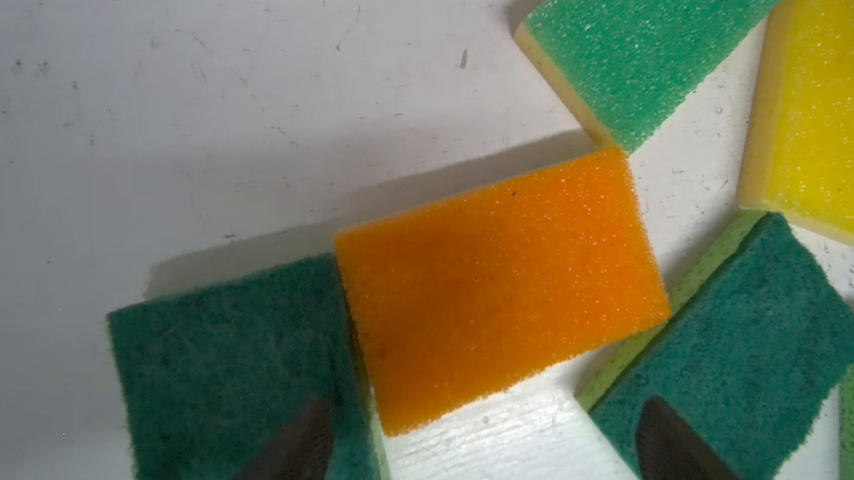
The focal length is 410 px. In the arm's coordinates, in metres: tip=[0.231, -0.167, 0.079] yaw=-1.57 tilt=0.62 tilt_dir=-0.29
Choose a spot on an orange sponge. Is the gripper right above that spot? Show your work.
Orange sponge: pixel (500, 285)
Going straight down, the gripper lands at: (447, 354)
Offset right in the image ≈ 0.019 m
Offset up in the image ≈ 0.022 m
Image right, in the arm's axes = (cos(yaw), sin(yaw)) = (cos(-1.57), sin(-1.57)) = (0.001, -1.000)
Image up, in the arm's axes = (-sin(yaw), cos(yaw)) = (1.000, 0.001)
Move = offset right · image right + offset up · image up = 0.019 · (0.001, -1.000) + 0.022 · (1.000, 0.001) = (0.022, -0.019) m
Goal = tip + move = (0.231, -0.167) + (0.022, -0.019) = (0.253, -0.186) m
Length of the move = √(0.022² + (-0.019)²) = 0.029 m
Lined up (within 0.02 m)? 0.029 ≥ 0.02, so no
